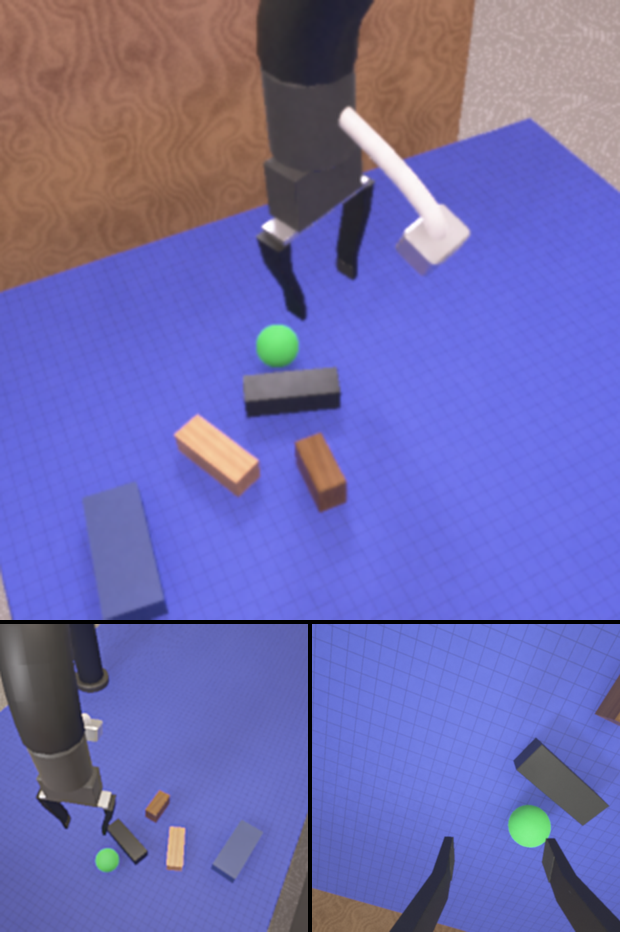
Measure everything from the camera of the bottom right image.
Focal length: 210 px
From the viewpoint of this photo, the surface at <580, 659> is 16.0 cm away.
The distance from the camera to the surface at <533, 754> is 16.9 cm.
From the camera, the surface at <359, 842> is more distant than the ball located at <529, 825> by 7.5 cm.
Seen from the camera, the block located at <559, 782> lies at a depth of 17.6 cm.
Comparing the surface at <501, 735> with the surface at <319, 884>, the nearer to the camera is the surface at <501, 735>.
